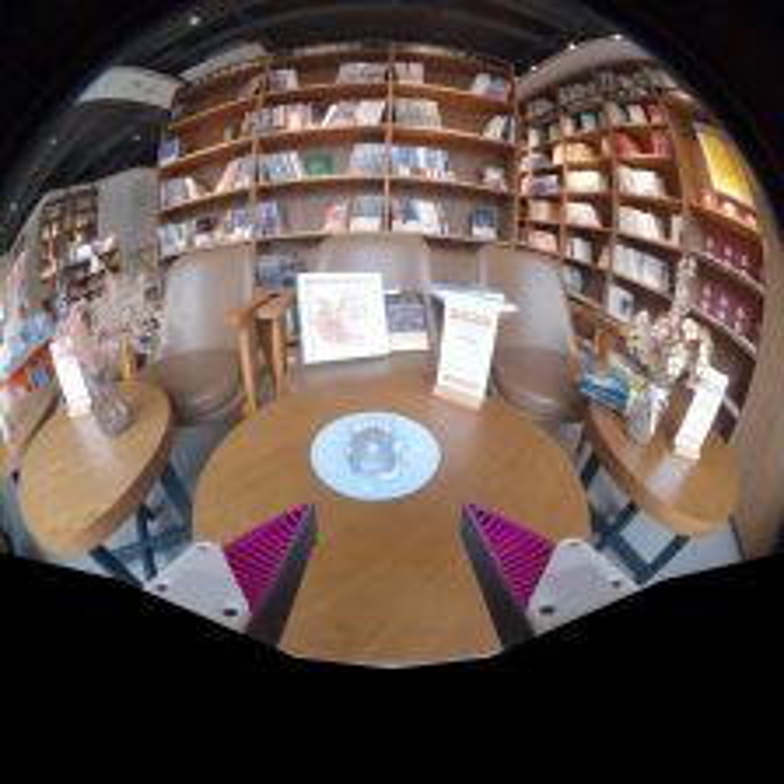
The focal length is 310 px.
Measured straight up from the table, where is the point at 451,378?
Approx. 39 mm.
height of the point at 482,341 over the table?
Approx. 133 mm.
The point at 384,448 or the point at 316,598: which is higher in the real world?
The point at 384,448.
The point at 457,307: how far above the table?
Approx. 185 mm.
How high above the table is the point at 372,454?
Approx. 30 mm.
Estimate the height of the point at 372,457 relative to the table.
Approx. 27 mm.
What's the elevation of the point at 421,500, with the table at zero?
Approx. 0 mm.
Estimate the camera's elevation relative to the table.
Approx. 325 mm.
